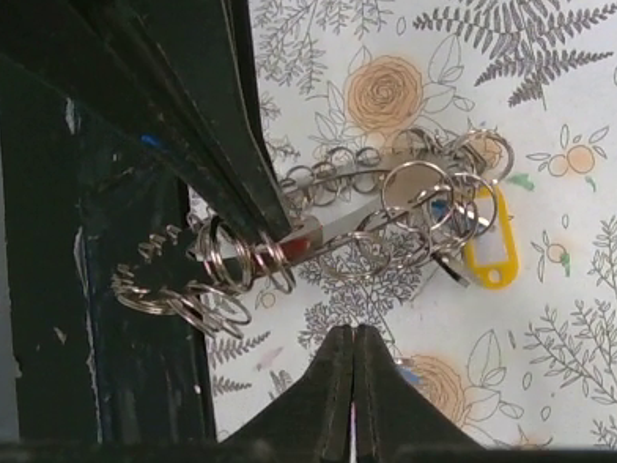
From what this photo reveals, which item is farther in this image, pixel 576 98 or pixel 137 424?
pixel 137 424

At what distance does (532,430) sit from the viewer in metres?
0.255

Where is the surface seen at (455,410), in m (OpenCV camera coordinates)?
(0.066, 0.080, 0.268)

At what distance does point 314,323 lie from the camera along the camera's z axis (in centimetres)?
30.0

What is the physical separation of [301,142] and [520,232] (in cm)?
11.8

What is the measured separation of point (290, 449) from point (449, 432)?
0.022 m

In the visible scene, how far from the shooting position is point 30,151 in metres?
0.386

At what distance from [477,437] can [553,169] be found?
0.123m

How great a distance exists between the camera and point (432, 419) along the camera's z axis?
8.7 cm

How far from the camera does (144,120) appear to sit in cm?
13.8

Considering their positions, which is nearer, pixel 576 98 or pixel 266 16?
pixel 576 98

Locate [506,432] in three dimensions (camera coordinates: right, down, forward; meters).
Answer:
(0.086, 0.087, 0.259)

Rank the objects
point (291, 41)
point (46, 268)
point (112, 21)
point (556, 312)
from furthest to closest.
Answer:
point (46, 268) > point (291, 41) > point (556, 312) > point (112, 21)

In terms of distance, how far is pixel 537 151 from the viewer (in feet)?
0.894

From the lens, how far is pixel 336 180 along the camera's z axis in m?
0.305

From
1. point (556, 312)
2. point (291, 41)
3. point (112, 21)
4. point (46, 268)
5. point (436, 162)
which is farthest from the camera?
point (46, 268)

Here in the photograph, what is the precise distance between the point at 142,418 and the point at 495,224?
208mm

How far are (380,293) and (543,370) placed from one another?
81 millimetres

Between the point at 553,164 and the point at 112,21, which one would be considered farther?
the point at 553,164

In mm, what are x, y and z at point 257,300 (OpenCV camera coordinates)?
(-25, 35, 314)

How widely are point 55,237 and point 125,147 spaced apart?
0.066 metres

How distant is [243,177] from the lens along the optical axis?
0.509 ft

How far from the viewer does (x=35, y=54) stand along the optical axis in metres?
0.120
